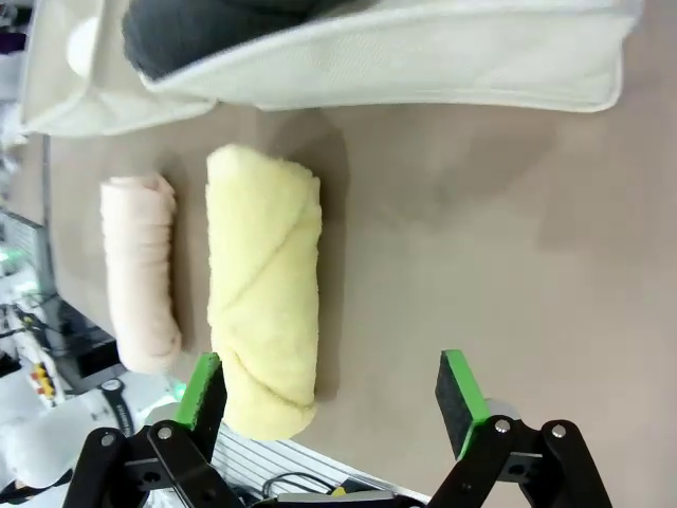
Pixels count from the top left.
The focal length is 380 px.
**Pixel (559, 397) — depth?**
~21.7 centimeters.

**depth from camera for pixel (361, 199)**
~26.8 centimeters.

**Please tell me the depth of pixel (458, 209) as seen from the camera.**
~23.3 centimeters.

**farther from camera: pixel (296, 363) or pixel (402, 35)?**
Pixel (296, 363).

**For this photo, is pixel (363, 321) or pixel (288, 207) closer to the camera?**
Pixel (288, 207).

